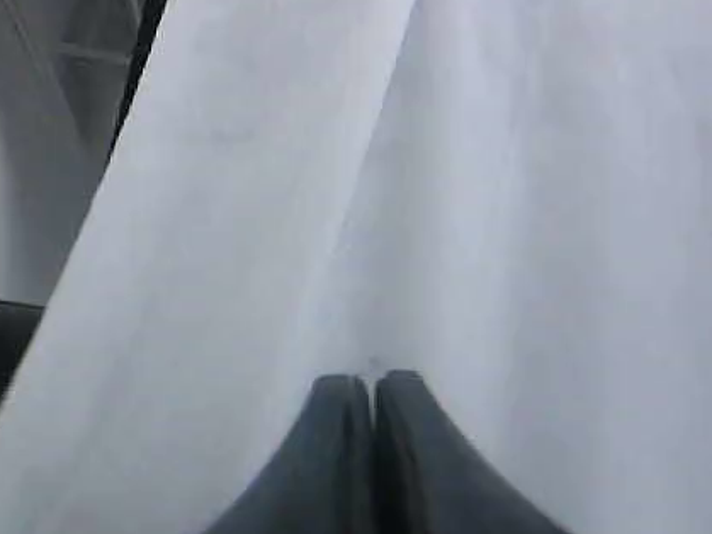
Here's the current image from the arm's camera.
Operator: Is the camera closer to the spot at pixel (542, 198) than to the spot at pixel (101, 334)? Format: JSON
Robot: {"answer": false}
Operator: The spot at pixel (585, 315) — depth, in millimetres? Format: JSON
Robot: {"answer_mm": 773}
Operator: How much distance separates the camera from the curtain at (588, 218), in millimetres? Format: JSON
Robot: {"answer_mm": 794}
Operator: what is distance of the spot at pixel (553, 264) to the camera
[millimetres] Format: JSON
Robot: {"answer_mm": 785}
